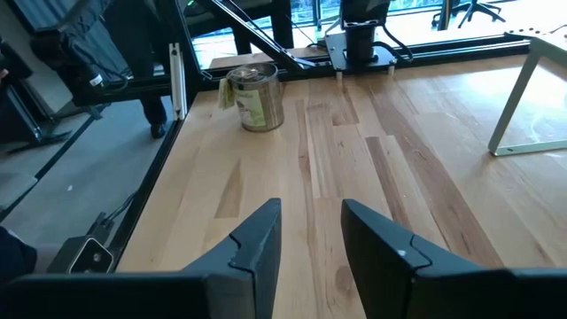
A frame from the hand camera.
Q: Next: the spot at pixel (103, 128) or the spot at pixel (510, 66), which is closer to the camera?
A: the spot at pixel (510, 66)
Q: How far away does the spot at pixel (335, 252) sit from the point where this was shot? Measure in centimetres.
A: roughly 30.2 cm
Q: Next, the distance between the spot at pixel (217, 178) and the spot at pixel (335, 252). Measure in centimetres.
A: roughly 19.9 cm
